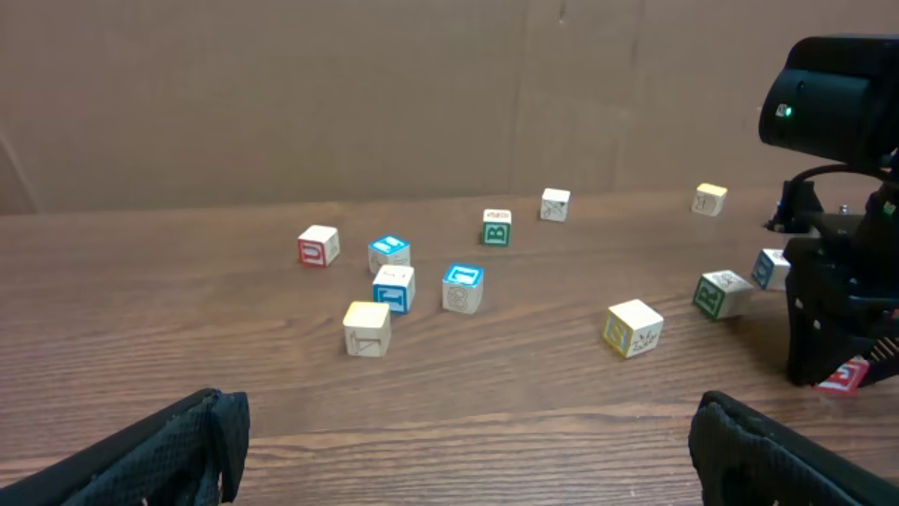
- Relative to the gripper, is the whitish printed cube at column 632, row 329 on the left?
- No.
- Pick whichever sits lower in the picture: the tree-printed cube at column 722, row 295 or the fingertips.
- In the picture, the fingertips appear lower than the tree-printed cube at column 722, row 295.
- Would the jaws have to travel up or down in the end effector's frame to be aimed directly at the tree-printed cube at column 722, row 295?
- For pointing at the tree-printed cube at column 722, row 295, the required vertical shift in the tool frame is down.
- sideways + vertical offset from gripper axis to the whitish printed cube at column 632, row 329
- You'd move 13.6 centimetres to the right and 12.7 centimetres down.
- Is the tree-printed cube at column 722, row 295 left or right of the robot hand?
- Right!
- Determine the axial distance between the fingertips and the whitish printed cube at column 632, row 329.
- About 20.9 centimetres.
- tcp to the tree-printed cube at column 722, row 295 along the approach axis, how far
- I'd say 26.0 centimetres.
